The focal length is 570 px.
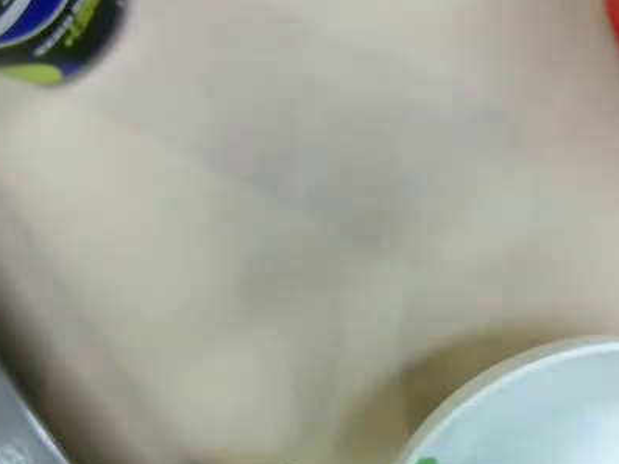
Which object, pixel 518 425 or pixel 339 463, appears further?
pixel 339 463

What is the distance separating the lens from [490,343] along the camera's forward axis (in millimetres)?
164

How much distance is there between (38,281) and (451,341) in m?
0.134

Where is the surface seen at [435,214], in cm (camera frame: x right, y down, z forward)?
(3.7, -0.6, 16.2)

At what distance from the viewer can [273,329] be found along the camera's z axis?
0.168 metres

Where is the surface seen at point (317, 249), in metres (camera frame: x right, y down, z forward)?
(0.002, 0.005, 0.166)

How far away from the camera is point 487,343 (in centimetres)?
16.4

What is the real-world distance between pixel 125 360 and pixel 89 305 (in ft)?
0.069

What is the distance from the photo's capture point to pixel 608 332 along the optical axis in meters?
0.160

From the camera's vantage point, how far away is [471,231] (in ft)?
0.531

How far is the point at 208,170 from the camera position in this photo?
166mm

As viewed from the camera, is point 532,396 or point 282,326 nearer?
point 532,396

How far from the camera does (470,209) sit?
0.530ft

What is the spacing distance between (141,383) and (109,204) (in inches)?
2.28

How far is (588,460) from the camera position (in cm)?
14.2

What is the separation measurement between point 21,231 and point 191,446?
91mm

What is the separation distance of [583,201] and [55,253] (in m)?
0.168

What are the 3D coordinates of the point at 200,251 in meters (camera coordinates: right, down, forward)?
(-0.033, 0.006, 0.168)

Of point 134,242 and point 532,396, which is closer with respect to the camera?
point 532,396

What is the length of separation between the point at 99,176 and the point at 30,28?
5.6 cm

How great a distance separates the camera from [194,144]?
0.166 m
